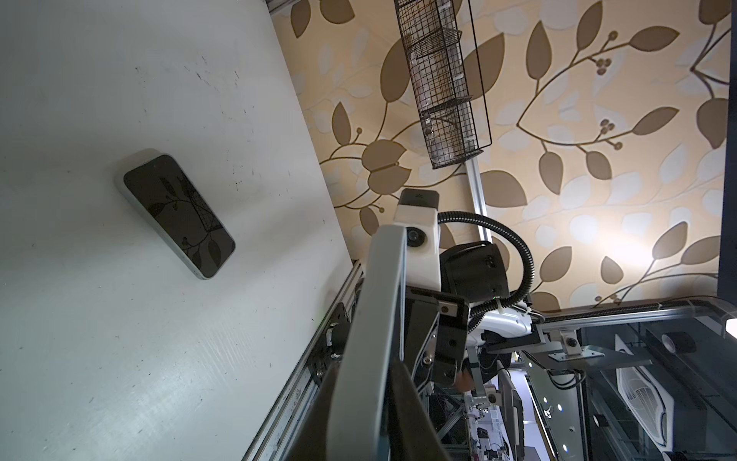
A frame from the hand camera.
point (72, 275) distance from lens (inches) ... 9.0
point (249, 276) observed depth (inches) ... 16.3
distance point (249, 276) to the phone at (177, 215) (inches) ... 5.4
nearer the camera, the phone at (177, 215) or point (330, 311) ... phone at (177, 215)
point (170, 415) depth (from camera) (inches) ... 10.9
